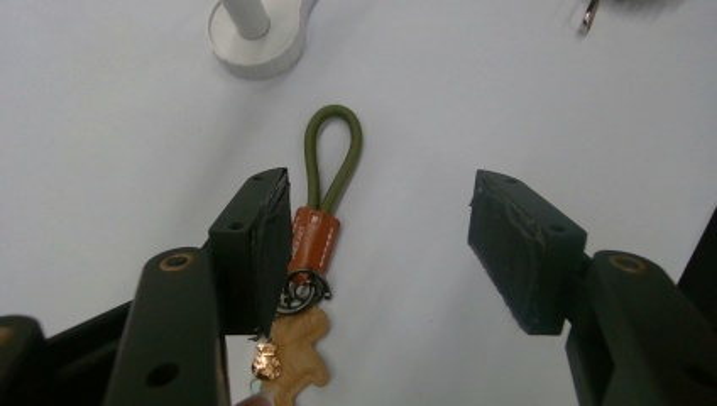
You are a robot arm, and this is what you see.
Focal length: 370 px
how far past pixel x=646, y=313 is pixel x=421, y=344, depth-wise
Use a full sentence. Answer: Relative to the camera, pixel x=421, y=344 is deeper than pixel x=646, y=313 by 13.6 centimeters.
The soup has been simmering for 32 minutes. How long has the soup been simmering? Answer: It has been simmering for 32 minutes.
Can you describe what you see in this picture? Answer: I see my two dark gripper jaws over a white surface, with a keychain that has a green cord loop, a reddish-brown band and a tan animal-shaped charm near the left jaw, and part of a white object at the top.
Estimate depth: pixel x=127, y=97. Use a full sentence. Answer: Relative to the camera, pixel x=127, y=97 sits at a depth of 23.0 centimeters.
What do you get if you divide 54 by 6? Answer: 54 divided by 6 is 9.
Guess how far pixel x=367, y=92 is from the lens. Use a full sentence. Answer: Pixel x=367, y=92 has a depth from the camera of 22.3 centimeters.
Say which is nearer to the lens: pixel x=574, y=285 or the keychain at x=317, y=222. Use a full sentence. Answer: Checking pixel x=574, y=285 against the keychain at x=317, y=222, the one with less depth is pixel x=574, y=285.
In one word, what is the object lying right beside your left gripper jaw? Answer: Keychain
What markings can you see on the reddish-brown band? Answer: It has pale, stitch-like dashes and some small light markings.
